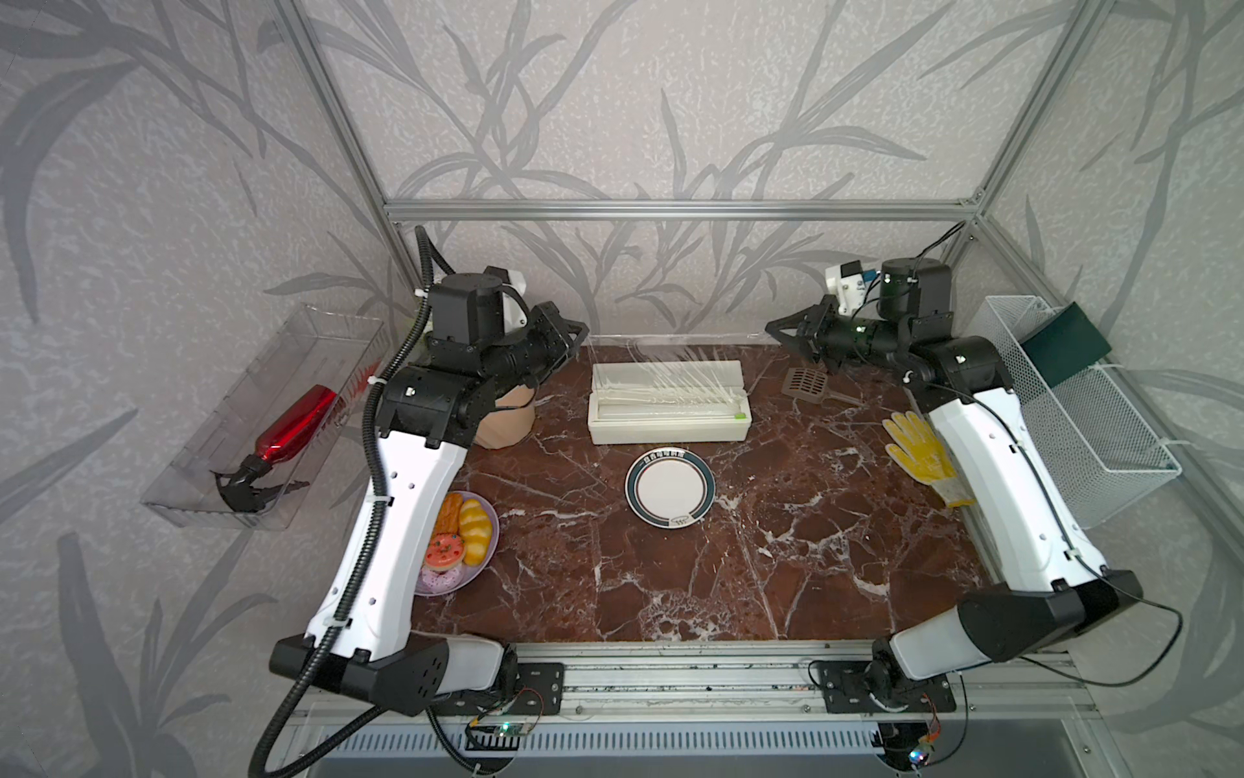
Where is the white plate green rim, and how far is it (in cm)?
(670, 487), 97.5 cm
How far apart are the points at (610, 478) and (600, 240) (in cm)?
51.2
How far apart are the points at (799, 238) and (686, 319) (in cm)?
32.7
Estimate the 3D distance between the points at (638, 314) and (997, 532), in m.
0.89
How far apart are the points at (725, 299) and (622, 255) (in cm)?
27.2
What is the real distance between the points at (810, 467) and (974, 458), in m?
0.57
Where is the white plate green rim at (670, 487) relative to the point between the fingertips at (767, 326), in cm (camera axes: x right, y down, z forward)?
-12.8, 28.9, 29.4
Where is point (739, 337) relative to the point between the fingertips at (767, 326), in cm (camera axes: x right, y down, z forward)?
-4.2, 1.7, -1.2
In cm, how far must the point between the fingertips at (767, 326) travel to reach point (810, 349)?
9.4
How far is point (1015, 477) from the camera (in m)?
0.43
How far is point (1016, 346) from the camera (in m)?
0.72
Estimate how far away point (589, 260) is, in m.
1.08
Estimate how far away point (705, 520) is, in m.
0.94
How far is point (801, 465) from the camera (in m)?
1.01
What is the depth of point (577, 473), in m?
1.00
